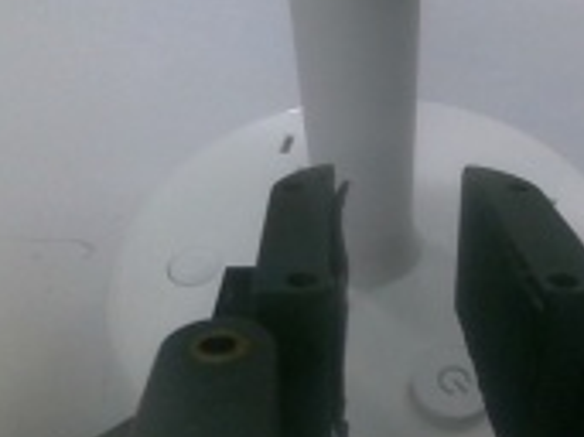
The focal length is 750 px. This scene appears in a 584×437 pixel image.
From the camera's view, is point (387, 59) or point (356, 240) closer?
point (387, 59)

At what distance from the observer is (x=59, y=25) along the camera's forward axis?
12.18 inches

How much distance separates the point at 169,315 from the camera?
154 millimetres

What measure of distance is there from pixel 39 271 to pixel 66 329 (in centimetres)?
2.4

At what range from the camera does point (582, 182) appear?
6.71 inches

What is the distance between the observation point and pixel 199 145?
0.794ft

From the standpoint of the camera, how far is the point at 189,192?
182 mm

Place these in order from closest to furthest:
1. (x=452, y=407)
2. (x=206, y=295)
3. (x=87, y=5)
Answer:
(x=452, y=407)
(x=206, y=295)
(x=87, y=5)

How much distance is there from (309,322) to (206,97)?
0.638ft

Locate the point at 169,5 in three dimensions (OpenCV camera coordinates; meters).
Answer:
(-0.052, -0.091, 0.313)

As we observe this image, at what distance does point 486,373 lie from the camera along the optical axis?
9.4 centimetres

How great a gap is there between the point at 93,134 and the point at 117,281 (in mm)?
102

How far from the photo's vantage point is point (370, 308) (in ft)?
0.490

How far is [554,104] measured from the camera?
239 millimetres

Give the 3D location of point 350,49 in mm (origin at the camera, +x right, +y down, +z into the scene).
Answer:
(9, -27, 118)

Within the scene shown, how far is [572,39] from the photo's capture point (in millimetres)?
264

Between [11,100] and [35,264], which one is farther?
[11,100]

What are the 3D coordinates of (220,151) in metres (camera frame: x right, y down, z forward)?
(-0.018, -0.017, 0.192)

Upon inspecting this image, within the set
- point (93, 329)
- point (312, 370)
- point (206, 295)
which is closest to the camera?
point (312, 370)

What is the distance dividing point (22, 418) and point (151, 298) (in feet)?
0.155

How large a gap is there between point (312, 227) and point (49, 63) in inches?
9.04

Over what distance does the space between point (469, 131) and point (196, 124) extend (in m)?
0.101

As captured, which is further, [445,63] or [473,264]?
[445,63]
